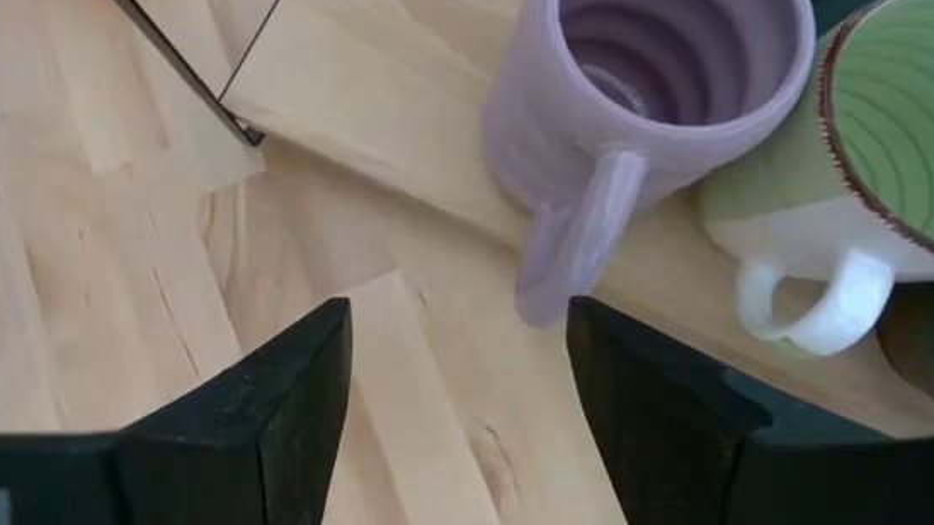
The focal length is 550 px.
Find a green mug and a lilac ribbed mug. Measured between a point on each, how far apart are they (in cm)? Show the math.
Green mug: at (832, 209), depth ≈ 15.9 cm
Lilac ribbed mug: at (659, 63), depth ≈ 21.0 cm
Gap in the image plane ≈ 6.4 cm
Depth gap = 21.0 - 15.9 = 5.1 cm
Distance = sqrt(gap in the image plane^2 + depth gap^2) = sqrt(6.4^2 + 5.1^2) = 8.2 cm
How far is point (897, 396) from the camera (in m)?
0.246
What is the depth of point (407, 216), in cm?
30.0
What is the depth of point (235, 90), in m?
0.268
